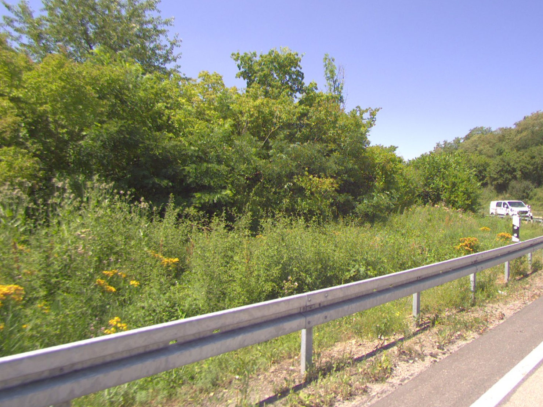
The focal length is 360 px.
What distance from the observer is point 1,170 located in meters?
7.34

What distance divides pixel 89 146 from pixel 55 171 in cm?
95

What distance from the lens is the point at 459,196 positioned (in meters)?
26.1

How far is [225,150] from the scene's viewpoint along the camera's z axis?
1182 centimetres

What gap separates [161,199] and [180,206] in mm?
682

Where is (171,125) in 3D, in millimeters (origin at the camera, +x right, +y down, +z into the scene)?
(-2983, -2247, 11128)

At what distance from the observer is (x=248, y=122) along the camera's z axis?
49.2 ft

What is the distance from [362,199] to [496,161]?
73.8 meters

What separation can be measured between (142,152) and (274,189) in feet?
18.4

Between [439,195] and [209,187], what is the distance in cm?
2134

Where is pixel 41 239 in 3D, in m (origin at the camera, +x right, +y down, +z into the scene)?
(-2.77, 0.42, 4.57)

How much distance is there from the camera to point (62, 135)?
10.1 meters

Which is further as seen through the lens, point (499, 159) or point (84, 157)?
point (499, 159)

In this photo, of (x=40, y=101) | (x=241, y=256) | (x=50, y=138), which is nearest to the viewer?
(x=241, y=256)

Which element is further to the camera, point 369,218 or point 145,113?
point 369,218

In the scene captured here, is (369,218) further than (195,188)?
Yes

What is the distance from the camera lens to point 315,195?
13948 mm

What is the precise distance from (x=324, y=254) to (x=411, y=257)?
2.40 metres

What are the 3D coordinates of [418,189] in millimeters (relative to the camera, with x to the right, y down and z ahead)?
(11988, -1126, 28983)

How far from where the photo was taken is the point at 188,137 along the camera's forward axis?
1045 cm

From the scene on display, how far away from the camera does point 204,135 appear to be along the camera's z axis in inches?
419

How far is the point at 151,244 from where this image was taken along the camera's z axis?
6388 mm

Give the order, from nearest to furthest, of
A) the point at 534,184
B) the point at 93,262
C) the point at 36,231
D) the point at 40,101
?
the point at 36,231
the point at 93,262
the point at 40,101
the point at 534,184
